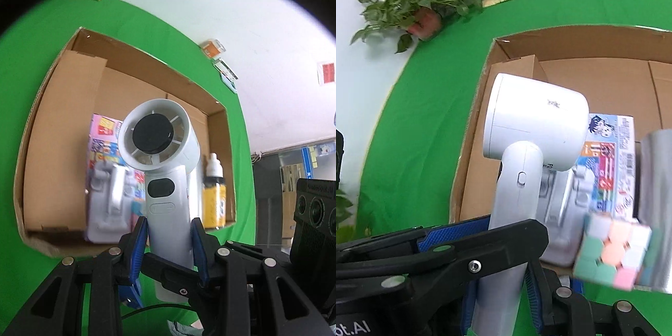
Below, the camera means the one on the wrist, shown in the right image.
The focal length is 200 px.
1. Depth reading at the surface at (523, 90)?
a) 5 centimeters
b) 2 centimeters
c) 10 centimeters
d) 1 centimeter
c)
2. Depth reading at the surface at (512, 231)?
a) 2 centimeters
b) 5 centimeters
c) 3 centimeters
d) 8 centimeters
d)
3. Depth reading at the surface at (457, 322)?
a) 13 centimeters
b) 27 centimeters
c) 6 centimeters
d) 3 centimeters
c)
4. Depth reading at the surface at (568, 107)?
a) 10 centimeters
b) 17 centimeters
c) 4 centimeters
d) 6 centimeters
a)
